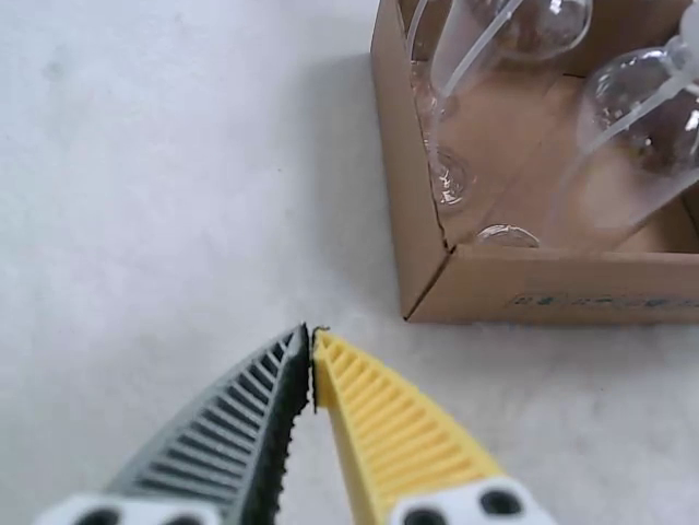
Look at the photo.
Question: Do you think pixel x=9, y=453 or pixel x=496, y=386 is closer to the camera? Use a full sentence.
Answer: Looking at pixel x=9, y=453 and pixel x=496, y=386, what sits nearer the lens is pixel x=9, y=453.

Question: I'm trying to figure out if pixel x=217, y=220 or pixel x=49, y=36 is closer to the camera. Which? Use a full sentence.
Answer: In the depth comparison of pixel x=217, y=220 and pixel x=49, y=36, the closer one is pixel x=217, y=220.

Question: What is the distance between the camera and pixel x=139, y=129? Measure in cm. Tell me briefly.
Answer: The range from the camera to pixel x=139, y=129 is 22.5 centimetres.

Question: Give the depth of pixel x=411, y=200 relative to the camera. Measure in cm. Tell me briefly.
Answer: The picture puts pixel x=411, y=200 at a depth of 18.3 centimetres.

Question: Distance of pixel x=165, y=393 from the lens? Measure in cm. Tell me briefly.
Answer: Along the camera's viewing axis, pixel x=165, y=393 is 16.5 centimetres out.

